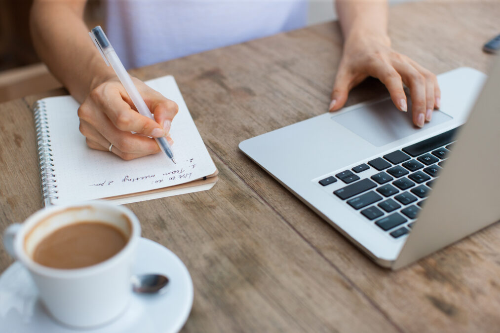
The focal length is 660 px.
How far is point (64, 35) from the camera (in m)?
0.673
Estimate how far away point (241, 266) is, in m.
0.460
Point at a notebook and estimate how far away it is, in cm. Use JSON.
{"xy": [109, 169], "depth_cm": 53.6}
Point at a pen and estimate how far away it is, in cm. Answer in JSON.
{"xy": [125, 81], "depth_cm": 54.5}
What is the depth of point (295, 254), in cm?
46.6
